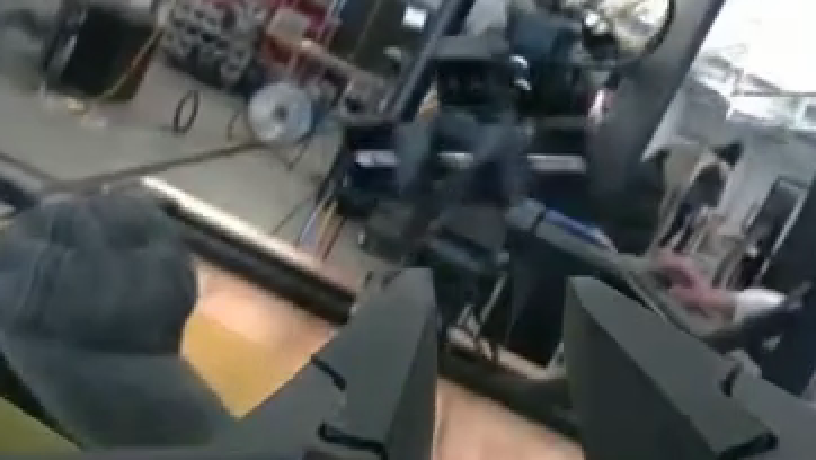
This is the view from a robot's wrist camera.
Could you tell me the side and height adjustment to line the gripper up with the brim?

Left: 18.0 cm / down: 18.9 cm.

Would the gripper still be short of the brim after advancing 30 cm in the direction it points?

No.

